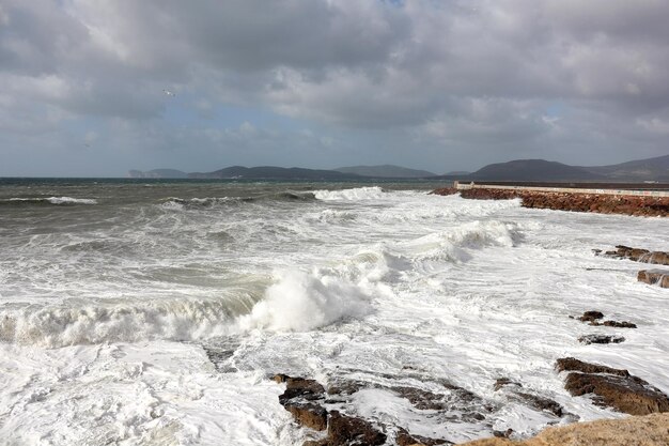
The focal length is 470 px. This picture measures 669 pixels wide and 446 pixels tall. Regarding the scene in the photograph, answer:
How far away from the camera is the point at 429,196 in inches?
1983

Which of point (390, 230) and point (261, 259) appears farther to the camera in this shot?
point (390, 230)

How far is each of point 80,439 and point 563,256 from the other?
44.3 feet

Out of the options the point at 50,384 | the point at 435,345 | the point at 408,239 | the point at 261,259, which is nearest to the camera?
the point at 50,384

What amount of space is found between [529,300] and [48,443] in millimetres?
8108

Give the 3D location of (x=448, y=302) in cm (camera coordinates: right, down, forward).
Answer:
(218, 152, 899)

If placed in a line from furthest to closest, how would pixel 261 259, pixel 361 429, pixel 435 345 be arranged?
pixel 261 259 > pixel 435 345 > pixel 361 429

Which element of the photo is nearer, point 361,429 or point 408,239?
point 361,429

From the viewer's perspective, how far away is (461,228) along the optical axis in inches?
685

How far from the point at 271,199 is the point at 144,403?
31.8 meters

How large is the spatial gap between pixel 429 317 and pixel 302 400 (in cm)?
375

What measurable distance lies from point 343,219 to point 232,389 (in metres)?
18.1

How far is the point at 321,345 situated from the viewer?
21.9 ft

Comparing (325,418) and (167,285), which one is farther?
(167,285)

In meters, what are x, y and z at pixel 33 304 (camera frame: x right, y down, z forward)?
(-4.84, 1.31, 7.53)

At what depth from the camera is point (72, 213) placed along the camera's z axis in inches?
899

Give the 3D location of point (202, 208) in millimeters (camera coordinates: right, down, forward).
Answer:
(-7979, -904, 28328)

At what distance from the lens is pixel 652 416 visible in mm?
2990

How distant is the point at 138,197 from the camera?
35.8 m

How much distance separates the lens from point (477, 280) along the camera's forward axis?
10.9 m

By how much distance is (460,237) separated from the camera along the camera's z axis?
607 inches

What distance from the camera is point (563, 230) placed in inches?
810

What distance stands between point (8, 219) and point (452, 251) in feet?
61.8
